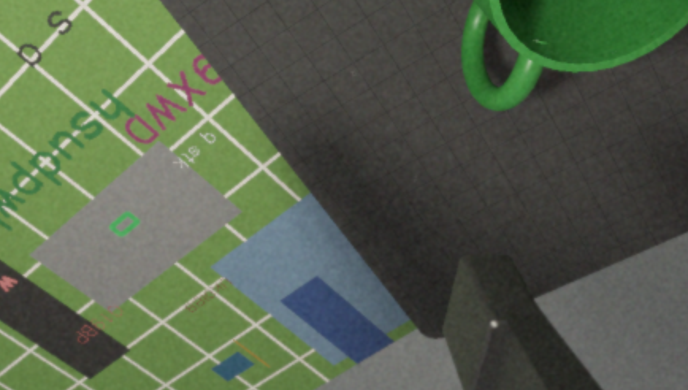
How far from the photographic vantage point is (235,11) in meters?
0.34

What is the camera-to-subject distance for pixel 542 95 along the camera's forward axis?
0.39 meters

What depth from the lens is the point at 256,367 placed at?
0.49 meters

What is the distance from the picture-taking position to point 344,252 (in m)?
0.44

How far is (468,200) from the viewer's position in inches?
16.80

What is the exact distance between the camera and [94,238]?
16.25 inches

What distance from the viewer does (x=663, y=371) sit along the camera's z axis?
1.53m

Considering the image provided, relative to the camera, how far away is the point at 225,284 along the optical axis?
445 millimetres

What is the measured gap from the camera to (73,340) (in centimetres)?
46.0
